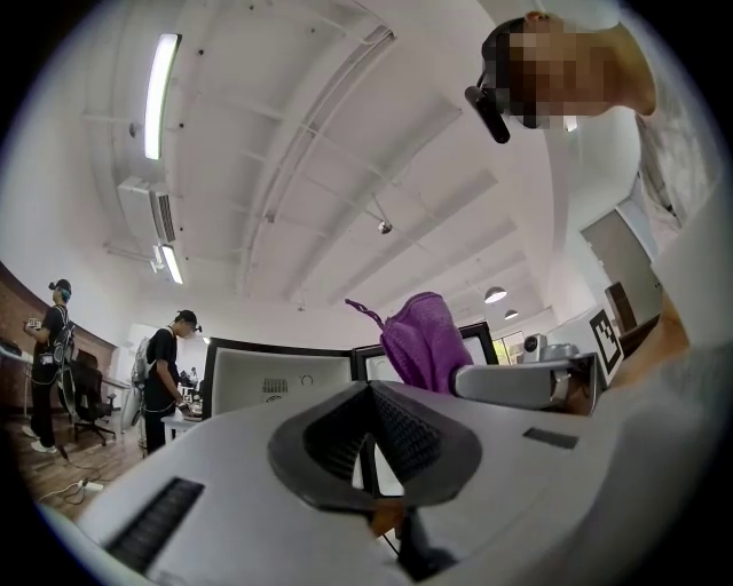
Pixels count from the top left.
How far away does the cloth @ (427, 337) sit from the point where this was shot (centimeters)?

The depth of the cloth @ (427, 337) is 13.3 centimeters.

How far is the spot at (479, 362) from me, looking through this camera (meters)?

In camera coordinates, the spot at (479, 362) has a depth of 0.440 meters.

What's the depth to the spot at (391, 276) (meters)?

From the viewpoint of this photo, the spot at (391, 276) is 4.365 meters away.

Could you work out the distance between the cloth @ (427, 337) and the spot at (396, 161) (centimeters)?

The Euclidean distance from the cloth @ (427, 337) to the spot at (396, 161) measures 282.9 centimeters.

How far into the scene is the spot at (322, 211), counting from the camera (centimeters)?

The spot at (322, 211) is at a depth of 273.2 centimeters.

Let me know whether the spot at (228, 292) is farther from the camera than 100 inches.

Yes.

